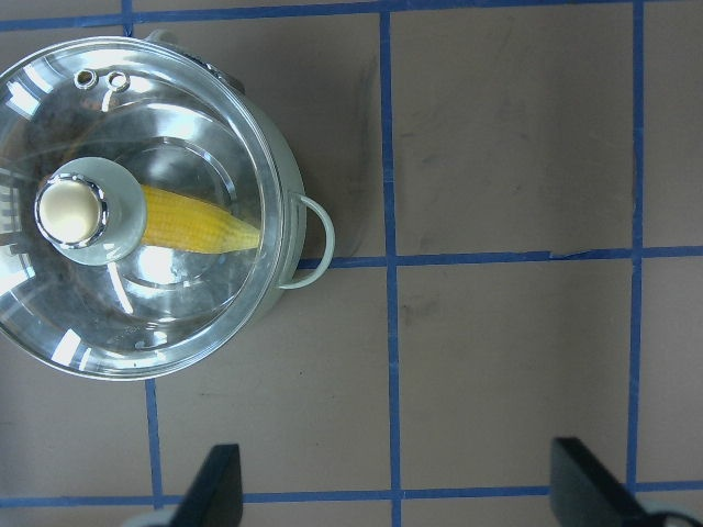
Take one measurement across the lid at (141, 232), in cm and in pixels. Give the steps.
Actual size: about 23.4 cm
Edge pixels: (141, 41), (141, 377)
Size in pixels = 377 - 41 = 336 px
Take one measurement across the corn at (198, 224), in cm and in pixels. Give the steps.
Actual size: about 4.0 cm
Edge pixels: (194, 252), (202, 201)
Size in pixels = sqrt((202 - 194)^2 + (252 - 201)^2) = 52 px
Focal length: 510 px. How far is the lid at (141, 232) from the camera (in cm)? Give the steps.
Depth = focal length * actual size / size in pixels = 510 * 23.4 / 336 = 35.5 cm
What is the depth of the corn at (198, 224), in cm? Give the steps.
Depth = focal length * actual size / size in pixels = 510 * 4.0 / 52 = 39.2 cm
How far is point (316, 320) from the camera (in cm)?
50.0
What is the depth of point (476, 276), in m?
0.494
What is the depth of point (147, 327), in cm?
38.6
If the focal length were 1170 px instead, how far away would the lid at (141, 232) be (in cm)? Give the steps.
Depth = focal length * actual size / size in pixels = 1170 * 23.4 / 336 = 81.5 cm
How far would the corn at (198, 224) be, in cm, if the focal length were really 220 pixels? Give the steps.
Depth = focal length * actual size / size in pixels = 220 * 4.0 / 52 = 16.9 cm
